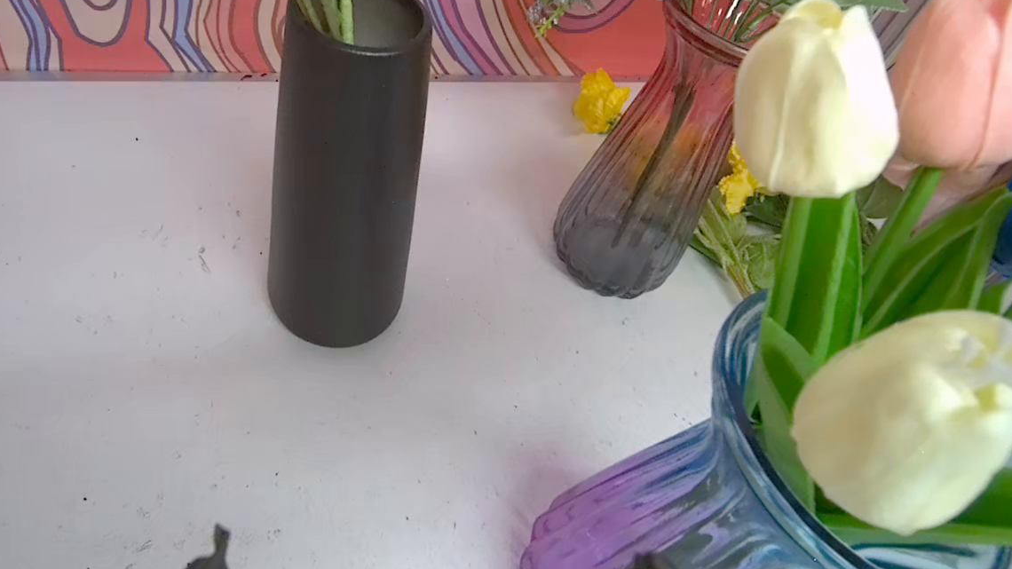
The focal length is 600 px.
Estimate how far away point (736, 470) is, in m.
0.178
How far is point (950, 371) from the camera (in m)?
0.102
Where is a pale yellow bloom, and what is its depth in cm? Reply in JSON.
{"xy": [601, 99], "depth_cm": 60.0}
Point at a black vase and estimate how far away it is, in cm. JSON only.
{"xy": [352, 92], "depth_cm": 27.5}
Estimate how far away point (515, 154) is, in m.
0.581
